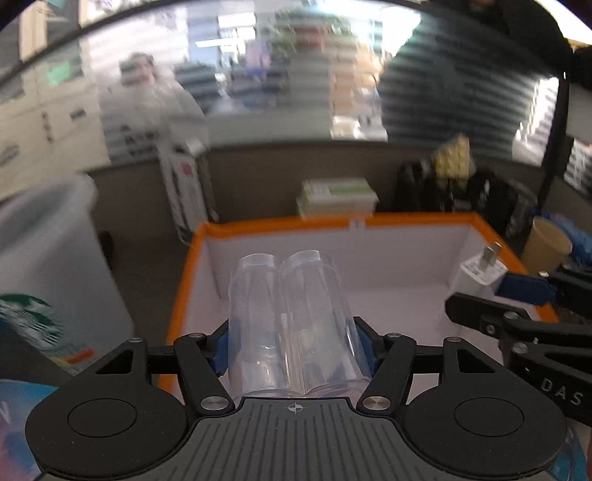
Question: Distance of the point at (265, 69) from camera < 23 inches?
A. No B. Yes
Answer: B

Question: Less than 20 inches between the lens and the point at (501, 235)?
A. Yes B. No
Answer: A

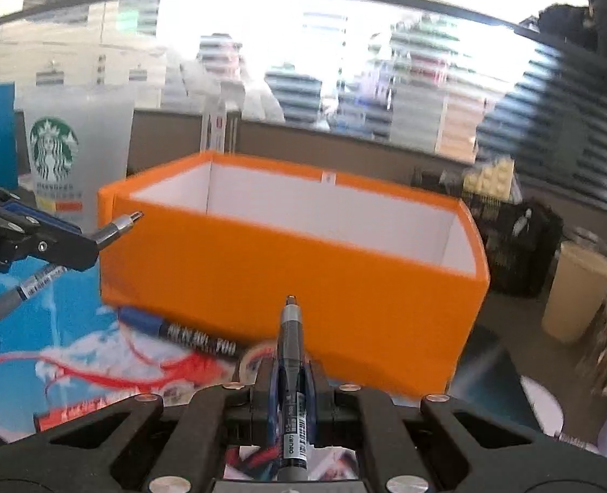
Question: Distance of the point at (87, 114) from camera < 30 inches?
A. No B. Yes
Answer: B

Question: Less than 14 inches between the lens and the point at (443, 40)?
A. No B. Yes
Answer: A

